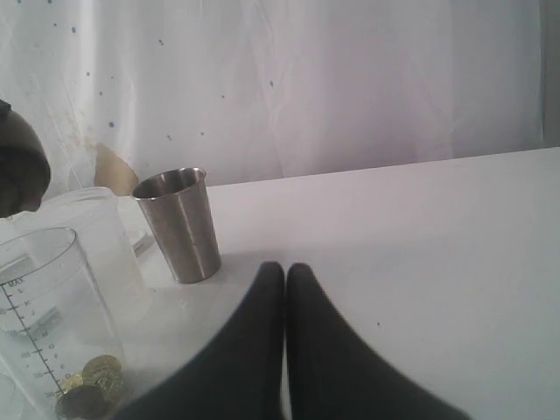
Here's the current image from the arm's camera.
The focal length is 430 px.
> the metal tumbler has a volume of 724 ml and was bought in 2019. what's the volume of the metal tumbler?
the metal tumbler's volume is 724 ml.
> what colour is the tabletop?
white
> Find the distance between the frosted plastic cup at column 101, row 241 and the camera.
It's roughly 16.7 inches from the lens.
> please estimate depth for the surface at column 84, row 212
About 17.1 inches.
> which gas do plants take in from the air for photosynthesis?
carbon dioxide
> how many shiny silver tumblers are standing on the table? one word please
one
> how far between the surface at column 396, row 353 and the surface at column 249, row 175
About 21.4 inches.
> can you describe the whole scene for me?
a pale work surface sits in front of a whitish sheet-like backdrop, with most of the right side left empty. on the left there's a shiny metal tumbler, a couple of see-through containers and a dark rounded object at the edge. dark gripper fingers poke up from the bottom of the view.
